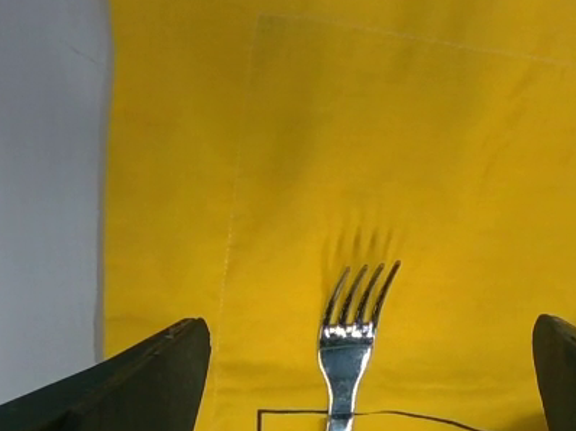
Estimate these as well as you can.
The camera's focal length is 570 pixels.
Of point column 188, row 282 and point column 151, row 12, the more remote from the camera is point column 188, row 282.
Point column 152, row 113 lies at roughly 0.185 m from the camera.
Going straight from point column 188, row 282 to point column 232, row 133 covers 0.058 m.
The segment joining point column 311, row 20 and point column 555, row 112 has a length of 0.096 m.
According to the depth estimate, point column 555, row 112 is 0.201 m from the camera.
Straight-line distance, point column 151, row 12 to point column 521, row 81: 0.123 m.
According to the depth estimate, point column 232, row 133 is 0.190 m from the camera.
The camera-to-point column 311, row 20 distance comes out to 0.178 m.
